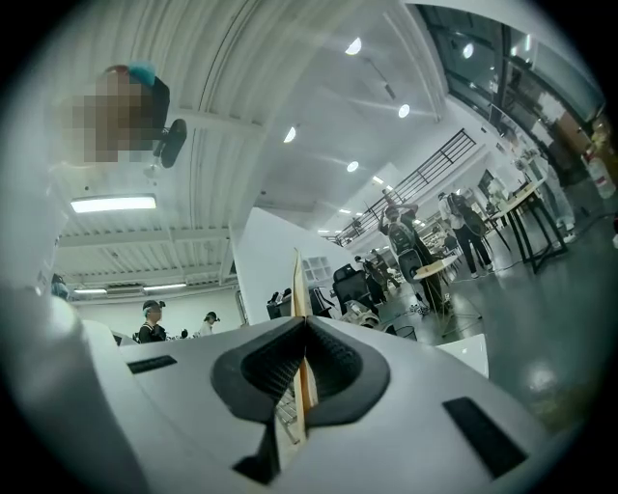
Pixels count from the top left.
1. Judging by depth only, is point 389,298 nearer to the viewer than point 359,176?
yep
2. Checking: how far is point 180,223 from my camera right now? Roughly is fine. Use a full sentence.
The distance from the camera to point 180,223 comes out to 2.0 m.
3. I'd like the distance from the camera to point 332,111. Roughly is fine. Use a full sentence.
The distance between the lens and point 332,111 is 3.6 m.
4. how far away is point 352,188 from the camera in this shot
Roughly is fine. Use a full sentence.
The picture puts point 352,188 at a depth of 6.9 m.
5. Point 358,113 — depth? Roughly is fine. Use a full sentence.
The camera is separated from point 358,113 by 3.7 m.
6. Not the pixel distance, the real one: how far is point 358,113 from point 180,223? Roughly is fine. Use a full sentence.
The actual distance between point 358,113 and point 180,223 is close to 5.8 m.
